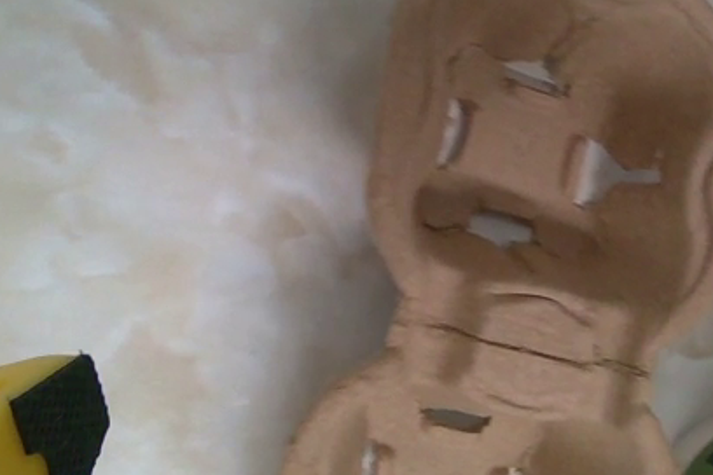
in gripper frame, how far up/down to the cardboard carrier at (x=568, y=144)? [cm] 2.5 centimeters down
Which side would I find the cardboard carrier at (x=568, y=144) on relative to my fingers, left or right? right
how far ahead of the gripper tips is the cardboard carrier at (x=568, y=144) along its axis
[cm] 13.0 centimeters
